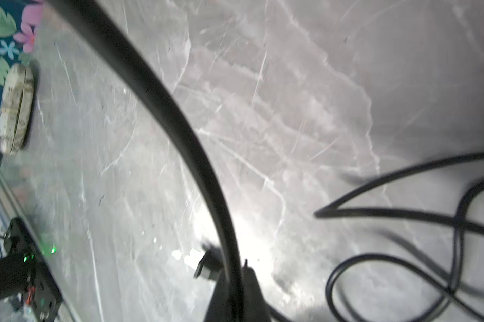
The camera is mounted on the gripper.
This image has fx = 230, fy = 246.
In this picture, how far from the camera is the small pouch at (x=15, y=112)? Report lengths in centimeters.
42.3 centimeters

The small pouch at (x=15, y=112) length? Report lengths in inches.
6.3 inches

